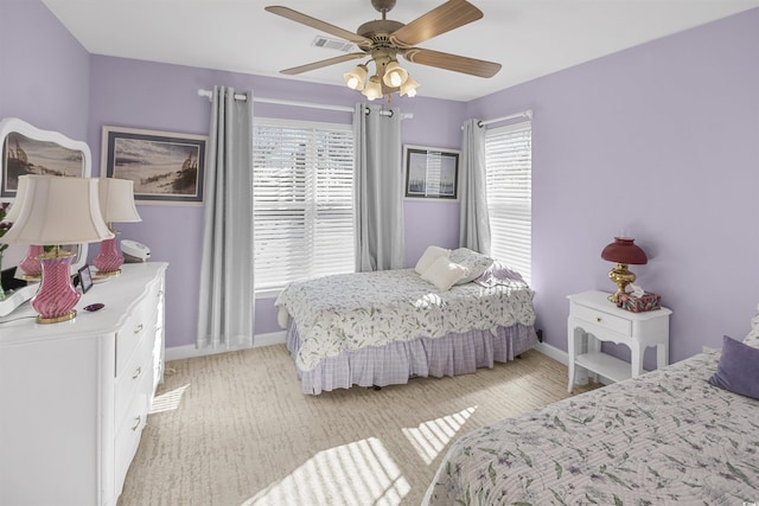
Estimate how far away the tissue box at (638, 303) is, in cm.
276.4
